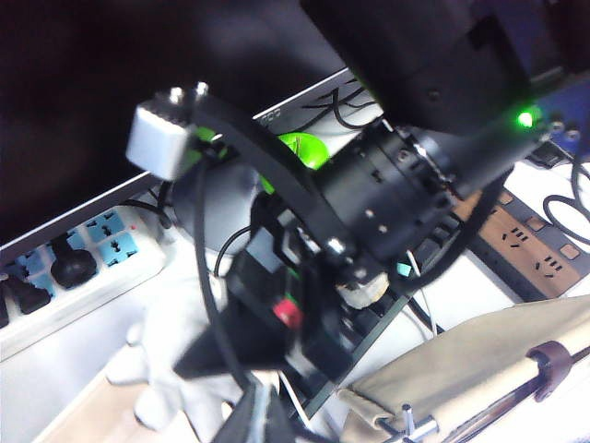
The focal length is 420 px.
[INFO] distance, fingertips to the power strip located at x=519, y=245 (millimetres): 408
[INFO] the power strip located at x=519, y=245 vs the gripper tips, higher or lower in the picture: higher
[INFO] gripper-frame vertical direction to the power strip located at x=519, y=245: down
